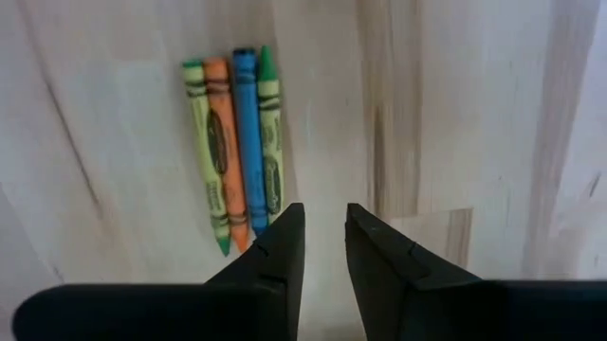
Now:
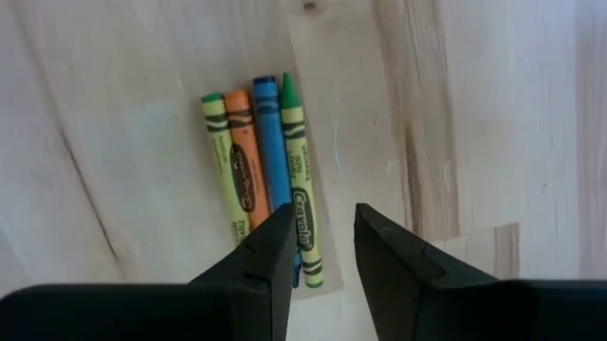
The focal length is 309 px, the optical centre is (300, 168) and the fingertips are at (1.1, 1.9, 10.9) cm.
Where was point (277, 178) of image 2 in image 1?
[249, 145]
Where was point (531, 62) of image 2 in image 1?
[502, 59]
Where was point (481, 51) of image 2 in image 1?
[455, 44]
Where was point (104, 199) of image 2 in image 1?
[89, 152]
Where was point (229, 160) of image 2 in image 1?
[206, 125]
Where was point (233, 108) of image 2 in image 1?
[212, 76]
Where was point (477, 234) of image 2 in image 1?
[433, 215]
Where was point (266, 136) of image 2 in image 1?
[241, 106]
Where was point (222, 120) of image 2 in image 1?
[201, 87]
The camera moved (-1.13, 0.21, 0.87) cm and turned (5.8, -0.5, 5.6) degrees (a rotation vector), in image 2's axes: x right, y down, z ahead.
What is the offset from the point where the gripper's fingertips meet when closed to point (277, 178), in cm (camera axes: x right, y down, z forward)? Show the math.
In image 1: (249, 145)
Lens distortion: small
With the camera's turn undone = (249, 145) rotated by (-5.8, 0.5, -5.6) degrees = (251, 181)
Shift in x = 251 - 277 = -26 px
Pixels from centre = 251 - 300 = -49 px
Depth = (focal length × move right - pixels from centre × move ahead) / shift = (309 × (-1.13) - (-49) × 0.87) / (-26) = (-349.17 - (-42.63)) / (-26) = -306.54 / (-26) = 11.8 cm
Right of the camera = (x - centre x) × depth / focal length = (277 - 300) × 11.8 / 309 = -0.9 cm
Down from the camera = (y - centre y) × depth / focal length = (178 - 168) × 11.8 / 309 = 0.4 cm
From the fingertips = (right, down, depth) - fingertips = (-0.9, 0.4, 11.8) - (1.1, 1.9, 10.9) = (-2.0, -1.5, 0.9) cm
Is that point where the fingertips would close? maybe
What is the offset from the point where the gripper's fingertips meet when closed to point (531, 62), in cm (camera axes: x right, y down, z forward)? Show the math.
In image 1: (502, 59)
Lens distortion: small
With the camera's turn undone = (502, 59) rotated by (-5.8, 0.5, -5.6) degrees = (489, 74)
Shift in x = 489 - 531 = -42 px
Pixels from centre = 489 - 300 = 189 px
Depth = (focal length × move right - pixels from centre × move ahead) / shift = (309 × (-1.13) - 189 × 0.87) / (-42) = (-349.17 - 164.43) / (-42) = -513.6 / (-42) = 12.2 cm
Right of the camera ≈ 9.3 cm
Down from the camera ≈ -4.2 cm
From the fingertips = (right, down, depth) - fingertips = (9.3, -4.2, 12.2) - (1.1, 1.9, 10.9) = (8.2, -6.1, 1.3) cm
Is that point where the fingertips would close? no
